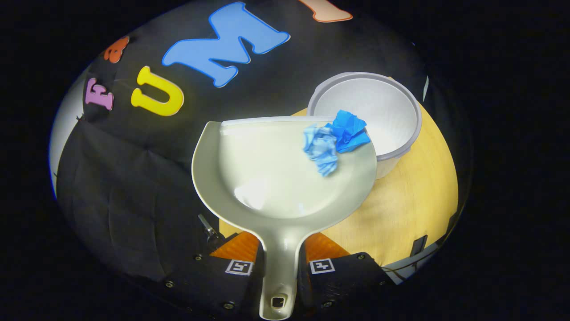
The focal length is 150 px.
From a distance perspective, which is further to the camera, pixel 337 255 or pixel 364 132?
pixel 364 132

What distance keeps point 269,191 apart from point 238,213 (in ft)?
0.151

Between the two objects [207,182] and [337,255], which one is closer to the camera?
[337,255]

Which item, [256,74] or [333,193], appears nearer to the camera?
[333,193]

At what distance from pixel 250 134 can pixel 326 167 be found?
10.6 centimetres

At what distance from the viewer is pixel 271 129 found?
0.178 metres

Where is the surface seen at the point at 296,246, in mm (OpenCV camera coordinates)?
(9, 75, 97)

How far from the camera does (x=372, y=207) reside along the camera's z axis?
0.903 feet

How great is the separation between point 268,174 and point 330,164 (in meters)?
0.072

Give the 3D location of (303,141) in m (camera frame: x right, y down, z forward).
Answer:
(0.021, -0.031, 0.172)

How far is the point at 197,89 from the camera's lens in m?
0.359

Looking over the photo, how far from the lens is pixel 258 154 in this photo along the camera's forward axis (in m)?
0.172

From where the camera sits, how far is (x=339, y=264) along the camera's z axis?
62 mm

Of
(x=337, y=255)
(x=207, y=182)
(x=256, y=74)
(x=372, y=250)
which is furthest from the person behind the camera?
(x=256, y=74)

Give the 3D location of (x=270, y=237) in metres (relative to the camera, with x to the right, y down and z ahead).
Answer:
(-0.013, 0.073, 0.109)

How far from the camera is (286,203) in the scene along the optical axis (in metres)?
0.154

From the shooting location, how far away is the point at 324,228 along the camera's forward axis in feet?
0.355

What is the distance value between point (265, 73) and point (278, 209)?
0.443 m

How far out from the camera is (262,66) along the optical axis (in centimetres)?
33.9

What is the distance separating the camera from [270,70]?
1.170ft

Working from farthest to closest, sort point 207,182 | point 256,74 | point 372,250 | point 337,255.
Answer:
point 256,74 > point 372,250 > point 207,182 > point 337,255

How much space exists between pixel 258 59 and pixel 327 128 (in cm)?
36.9

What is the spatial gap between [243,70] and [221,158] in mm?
370
